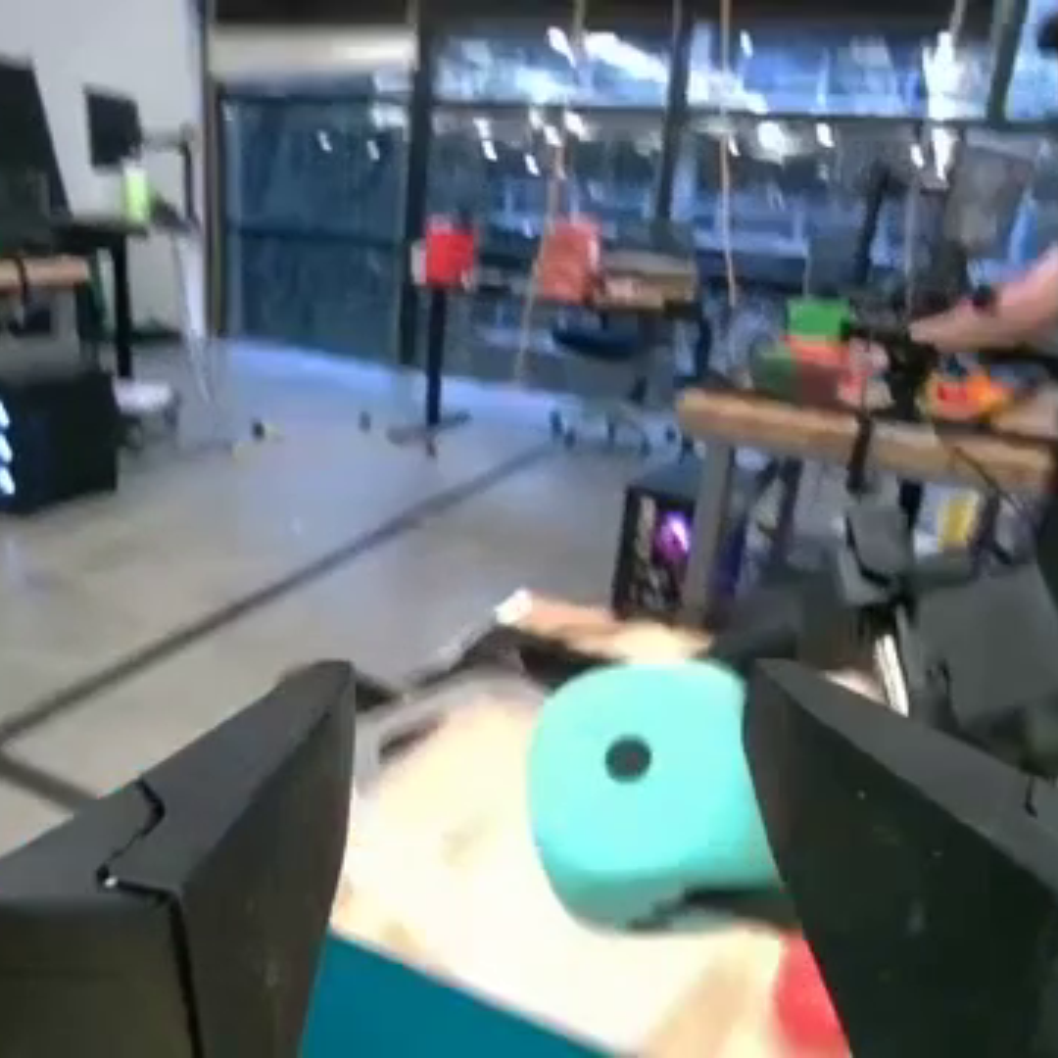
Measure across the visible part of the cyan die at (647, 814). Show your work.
True size: about 8.4 cm
Opposite edges: (621, 666), (665, 909)
Size in the image = sqrt((665 - 621)^2 + (909 - 666)^2) = 247 px
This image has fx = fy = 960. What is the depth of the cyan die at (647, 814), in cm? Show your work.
Depth = focal length * true size / size in the image = 960 * 8.4 / 247 = 32.6 cm
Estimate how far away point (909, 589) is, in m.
0.34
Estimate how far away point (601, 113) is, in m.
4.62
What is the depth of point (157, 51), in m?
4.94
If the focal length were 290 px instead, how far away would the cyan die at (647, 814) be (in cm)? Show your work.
Depth = focal length * true size / size in the image = 290 * 8.4 / 247 = 9.9 cm
